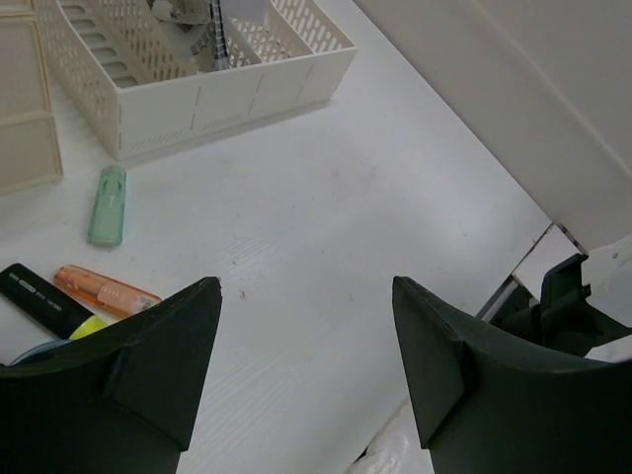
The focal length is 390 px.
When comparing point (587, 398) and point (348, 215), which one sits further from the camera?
point (348, 215)

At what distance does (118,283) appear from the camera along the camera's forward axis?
1.040 ft

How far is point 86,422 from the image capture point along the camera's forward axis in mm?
65

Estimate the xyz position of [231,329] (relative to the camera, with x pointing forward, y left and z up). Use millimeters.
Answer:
(350, 79, -79)

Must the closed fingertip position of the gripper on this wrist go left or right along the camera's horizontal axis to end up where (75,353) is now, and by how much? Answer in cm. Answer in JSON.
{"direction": "left", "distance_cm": 4.3}

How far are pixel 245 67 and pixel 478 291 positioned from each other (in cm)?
39.4

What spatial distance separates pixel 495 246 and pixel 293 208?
0.319m

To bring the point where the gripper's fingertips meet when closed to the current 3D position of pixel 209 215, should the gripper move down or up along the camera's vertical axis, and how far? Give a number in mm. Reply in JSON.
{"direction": "up", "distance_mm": 44}

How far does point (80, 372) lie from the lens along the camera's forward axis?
65mm

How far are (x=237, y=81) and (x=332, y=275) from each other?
229mm

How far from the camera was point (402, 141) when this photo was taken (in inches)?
23.51

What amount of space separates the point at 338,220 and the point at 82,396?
40.9 centimetres

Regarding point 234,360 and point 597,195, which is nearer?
point 234,360

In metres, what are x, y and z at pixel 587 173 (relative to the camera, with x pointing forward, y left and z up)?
(0.615, -0.431, 0.111)

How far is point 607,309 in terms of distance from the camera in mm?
348

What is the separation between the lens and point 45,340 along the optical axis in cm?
28.8

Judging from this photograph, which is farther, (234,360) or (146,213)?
(146,213)

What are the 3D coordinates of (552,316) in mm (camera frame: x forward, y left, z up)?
(384, -234, -74)

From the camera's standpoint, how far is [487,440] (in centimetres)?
6.8

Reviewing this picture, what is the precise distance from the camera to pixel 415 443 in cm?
36.8

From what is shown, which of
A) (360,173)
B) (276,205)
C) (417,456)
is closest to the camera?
(417,456)

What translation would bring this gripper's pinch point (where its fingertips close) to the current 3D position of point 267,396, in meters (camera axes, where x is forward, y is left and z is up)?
(0.185, 0.039, -0.118)

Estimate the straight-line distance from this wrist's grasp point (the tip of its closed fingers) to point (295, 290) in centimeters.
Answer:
25.0

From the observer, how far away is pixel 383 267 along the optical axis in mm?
460

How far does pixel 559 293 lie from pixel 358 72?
0.455 metres

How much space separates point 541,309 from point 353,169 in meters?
0.279

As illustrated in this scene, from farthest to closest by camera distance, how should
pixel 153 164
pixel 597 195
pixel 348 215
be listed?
pixel 597 195
pixel 348 215
pixel 153 164
